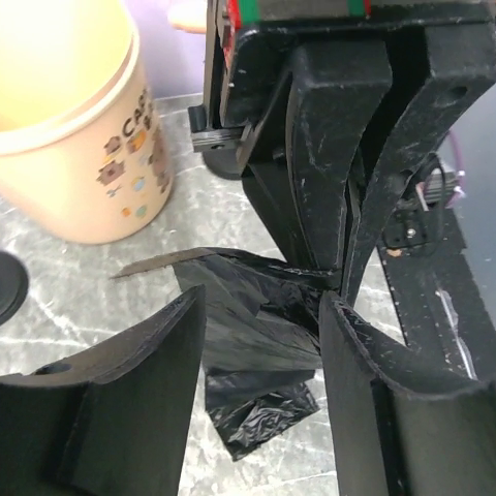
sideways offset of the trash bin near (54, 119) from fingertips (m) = 0.192 left
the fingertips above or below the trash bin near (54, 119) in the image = below
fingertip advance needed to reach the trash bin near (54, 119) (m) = 0.225
